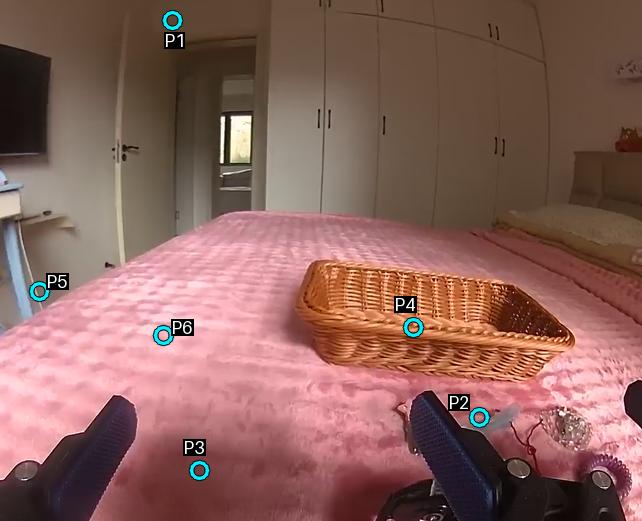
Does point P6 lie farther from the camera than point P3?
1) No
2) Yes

2) Yes

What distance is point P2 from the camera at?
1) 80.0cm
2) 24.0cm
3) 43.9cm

2) 24.0cm

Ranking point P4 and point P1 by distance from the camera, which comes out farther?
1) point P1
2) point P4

1) point P1

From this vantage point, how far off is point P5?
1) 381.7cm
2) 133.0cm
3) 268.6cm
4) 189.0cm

2) 133.0cm

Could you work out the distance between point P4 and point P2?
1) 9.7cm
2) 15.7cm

1) 9.7cm

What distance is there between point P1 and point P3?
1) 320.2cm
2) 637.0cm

1) 320.2cm

